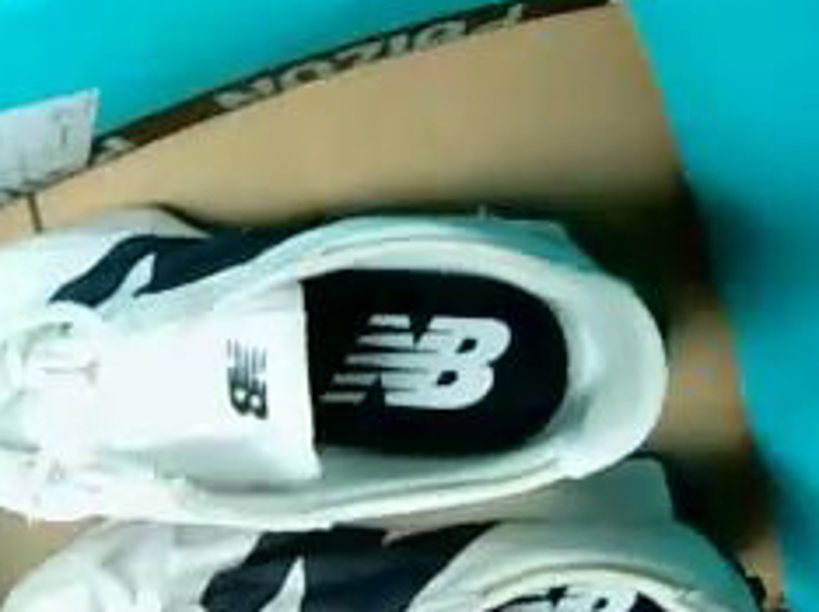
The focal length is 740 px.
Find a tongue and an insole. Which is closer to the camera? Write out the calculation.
Tongue: at (208, 396), depth ≈ 19.2 cm
Insole: at (425, 361), depth ≈ 23.7 cm
Compare the depths: 19.2 < 23.7
Closer: tongue
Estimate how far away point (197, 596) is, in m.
0.225
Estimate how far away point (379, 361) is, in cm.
23.7
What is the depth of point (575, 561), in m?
0.207
